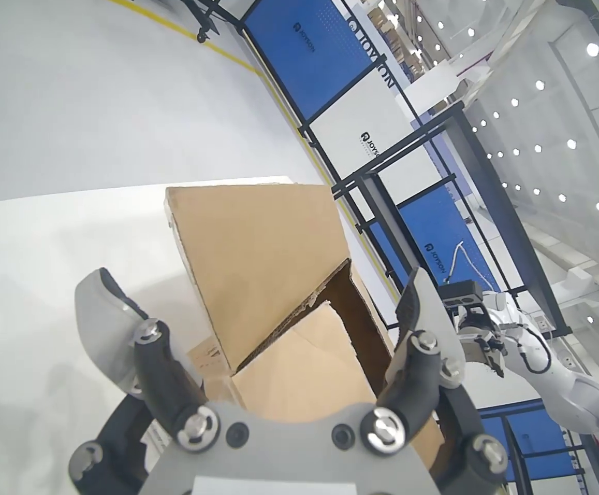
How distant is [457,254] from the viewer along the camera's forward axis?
2776 millimetres

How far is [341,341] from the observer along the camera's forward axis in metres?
0.25

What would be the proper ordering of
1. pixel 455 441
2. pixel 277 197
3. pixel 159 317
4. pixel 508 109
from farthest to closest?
pixel 508 109, pixel 159 317, pixel 277 197, pixel 455 441

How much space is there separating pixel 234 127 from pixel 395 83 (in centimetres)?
181.1

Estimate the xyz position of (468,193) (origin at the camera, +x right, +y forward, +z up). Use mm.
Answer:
(1809, 2670, 576)

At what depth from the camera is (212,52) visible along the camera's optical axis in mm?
2242

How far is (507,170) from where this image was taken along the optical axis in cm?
496.1

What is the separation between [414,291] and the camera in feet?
0.35

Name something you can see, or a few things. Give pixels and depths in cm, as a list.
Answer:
- box [264,241]: 21.0 cm

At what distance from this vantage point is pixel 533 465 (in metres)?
2.22

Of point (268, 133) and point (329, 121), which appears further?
point (329, 121)

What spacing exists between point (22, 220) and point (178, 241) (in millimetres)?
218

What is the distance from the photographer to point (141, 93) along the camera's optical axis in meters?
1.34

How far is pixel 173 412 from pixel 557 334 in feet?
3.70

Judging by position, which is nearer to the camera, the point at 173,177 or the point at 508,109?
the point at 173,177

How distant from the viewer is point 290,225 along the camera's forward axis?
257 millimetres

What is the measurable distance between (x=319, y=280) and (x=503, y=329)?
1.328 feet

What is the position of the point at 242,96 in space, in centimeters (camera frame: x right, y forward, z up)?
(-53.7, 233.3, 141.4)
